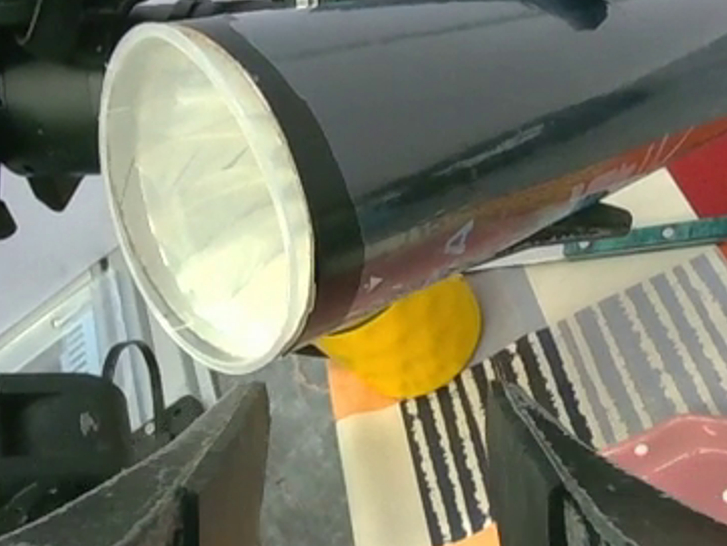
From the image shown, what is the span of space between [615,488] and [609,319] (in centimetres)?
33.7

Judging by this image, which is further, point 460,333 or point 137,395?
point 137,395

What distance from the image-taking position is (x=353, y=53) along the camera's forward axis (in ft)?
0.485

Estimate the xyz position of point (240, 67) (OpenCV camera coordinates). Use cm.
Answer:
(-2.0, -3.4, 13.3)

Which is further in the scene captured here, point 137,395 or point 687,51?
point 137,395

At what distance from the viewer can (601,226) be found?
0.746 feet

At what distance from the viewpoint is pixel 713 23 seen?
235mm

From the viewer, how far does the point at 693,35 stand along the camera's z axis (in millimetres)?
225

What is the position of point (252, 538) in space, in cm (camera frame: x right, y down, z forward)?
(-1.8, 4.4, 13.0)

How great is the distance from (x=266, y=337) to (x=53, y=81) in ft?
0.487

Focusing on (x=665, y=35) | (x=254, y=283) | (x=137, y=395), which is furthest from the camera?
(x=137, y=395)

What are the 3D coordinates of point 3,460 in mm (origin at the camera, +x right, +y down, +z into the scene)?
(-164, 85, 360)

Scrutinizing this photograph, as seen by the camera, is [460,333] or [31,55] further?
[460,333]

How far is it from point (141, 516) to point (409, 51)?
4.10 inches

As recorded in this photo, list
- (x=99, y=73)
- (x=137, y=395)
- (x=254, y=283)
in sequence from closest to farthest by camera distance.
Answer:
1. (x=254, y=283)
2. (x=99, y=73)
3. (x=137, y=395)

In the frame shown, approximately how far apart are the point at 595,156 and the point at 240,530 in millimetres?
125

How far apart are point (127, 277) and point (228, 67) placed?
0.567m

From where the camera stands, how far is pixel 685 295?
0.399 m

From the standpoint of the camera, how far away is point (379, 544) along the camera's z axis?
0.405m

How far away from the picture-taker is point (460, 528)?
39.2 cm

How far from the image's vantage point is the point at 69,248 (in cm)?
69.8

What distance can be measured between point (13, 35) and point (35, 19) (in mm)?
21

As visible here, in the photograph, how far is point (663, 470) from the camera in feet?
1.132
